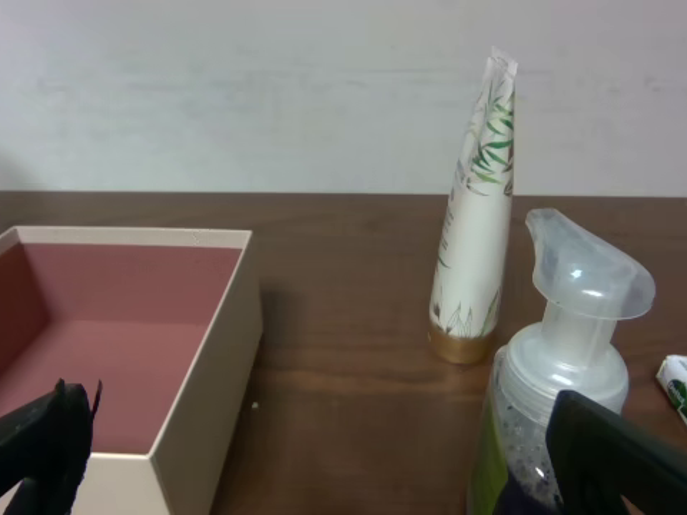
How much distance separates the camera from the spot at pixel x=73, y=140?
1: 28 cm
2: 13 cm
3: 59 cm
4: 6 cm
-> 3
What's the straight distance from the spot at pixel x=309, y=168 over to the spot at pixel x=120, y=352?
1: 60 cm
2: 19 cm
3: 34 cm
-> 3
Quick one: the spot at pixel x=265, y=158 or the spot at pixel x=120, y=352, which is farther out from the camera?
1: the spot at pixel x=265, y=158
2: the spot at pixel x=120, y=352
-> 1
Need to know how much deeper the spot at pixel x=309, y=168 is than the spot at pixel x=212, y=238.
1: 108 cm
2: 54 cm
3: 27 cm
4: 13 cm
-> 3
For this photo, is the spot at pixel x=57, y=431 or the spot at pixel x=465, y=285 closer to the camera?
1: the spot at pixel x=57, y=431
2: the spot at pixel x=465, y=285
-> 1
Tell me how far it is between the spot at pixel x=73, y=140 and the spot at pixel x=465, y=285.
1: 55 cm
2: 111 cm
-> 1
